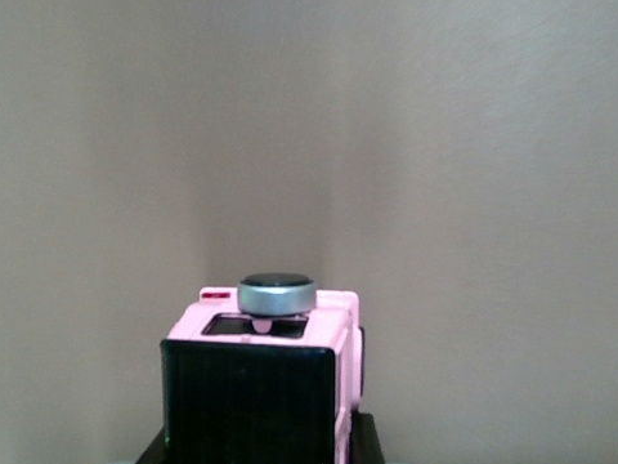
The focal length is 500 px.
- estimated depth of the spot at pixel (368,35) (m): 0.217
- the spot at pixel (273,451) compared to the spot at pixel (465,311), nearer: spot at pixel (273,451)
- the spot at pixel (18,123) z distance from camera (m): 0.243
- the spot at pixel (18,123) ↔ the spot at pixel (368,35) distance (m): 0.172
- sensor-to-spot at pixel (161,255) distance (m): 0.236
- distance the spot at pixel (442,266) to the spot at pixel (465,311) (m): 0.022
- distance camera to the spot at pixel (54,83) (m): 0.239
